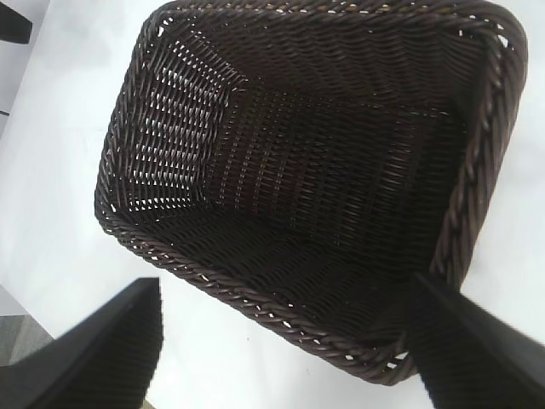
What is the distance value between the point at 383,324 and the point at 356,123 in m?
0.170

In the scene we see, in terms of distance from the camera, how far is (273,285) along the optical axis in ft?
0.838

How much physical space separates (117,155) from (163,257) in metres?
0.130

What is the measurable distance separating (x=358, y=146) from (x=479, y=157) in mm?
144

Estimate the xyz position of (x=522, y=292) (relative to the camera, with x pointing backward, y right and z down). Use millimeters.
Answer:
(-259, 145, 57)

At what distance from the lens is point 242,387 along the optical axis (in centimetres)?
36.2

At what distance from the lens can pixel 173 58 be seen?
0.370 m

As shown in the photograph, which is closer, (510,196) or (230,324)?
(510,196)

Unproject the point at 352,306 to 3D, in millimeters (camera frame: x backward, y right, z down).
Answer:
(-249, 44, 63)

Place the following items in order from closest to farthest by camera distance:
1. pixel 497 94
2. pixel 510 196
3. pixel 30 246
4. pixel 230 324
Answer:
1. pixel 497 94
2. pixel 510 196
3. pixel 230 324
4. pixel 30 246

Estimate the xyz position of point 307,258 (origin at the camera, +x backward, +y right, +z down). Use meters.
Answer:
(-0.315, 0.024, 0.045)

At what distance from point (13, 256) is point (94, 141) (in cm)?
19.9

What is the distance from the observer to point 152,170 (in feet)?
1.262

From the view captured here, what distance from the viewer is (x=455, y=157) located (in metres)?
0.298

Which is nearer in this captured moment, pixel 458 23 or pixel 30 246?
pixel 458 23

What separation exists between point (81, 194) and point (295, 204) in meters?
0.328

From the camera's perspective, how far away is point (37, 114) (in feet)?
2.100

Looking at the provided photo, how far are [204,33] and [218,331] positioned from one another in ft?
0.817

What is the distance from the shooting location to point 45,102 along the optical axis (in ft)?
2.081

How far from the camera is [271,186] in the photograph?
0.371 metres

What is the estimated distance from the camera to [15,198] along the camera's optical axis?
2.058 feet

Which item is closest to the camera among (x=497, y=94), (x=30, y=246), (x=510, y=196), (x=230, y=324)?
(x=497, y=94)
